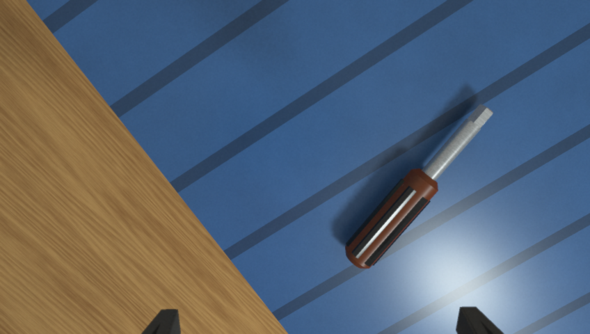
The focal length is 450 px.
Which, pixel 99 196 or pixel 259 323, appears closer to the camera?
pixel 99 196

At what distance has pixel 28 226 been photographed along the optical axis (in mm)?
247

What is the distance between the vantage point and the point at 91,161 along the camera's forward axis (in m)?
0.239

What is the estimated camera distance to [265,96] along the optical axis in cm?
23.2

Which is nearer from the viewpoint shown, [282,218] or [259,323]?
[282,218]

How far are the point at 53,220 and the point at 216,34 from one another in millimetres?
136

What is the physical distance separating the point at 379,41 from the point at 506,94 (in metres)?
0.074

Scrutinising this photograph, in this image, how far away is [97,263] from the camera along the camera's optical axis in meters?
0.256

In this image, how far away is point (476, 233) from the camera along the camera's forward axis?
0.854ft

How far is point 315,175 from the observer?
245 mm

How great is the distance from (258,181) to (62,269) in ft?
0.407

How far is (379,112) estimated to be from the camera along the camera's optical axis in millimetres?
237

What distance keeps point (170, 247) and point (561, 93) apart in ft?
0.751

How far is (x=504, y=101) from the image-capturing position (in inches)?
9.39

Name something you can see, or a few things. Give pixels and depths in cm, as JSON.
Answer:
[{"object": "screwdriver", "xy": [409, 197], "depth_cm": 23.2}]

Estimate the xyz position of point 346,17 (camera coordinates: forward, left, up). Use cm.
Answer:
(22.2, -2.6, 7.4)

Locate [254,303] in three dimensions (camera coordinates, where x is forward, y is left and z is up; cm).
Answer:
(26.8, 2.4, -8.1)

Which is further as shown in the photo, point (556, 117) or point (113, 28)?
point (556, 117)
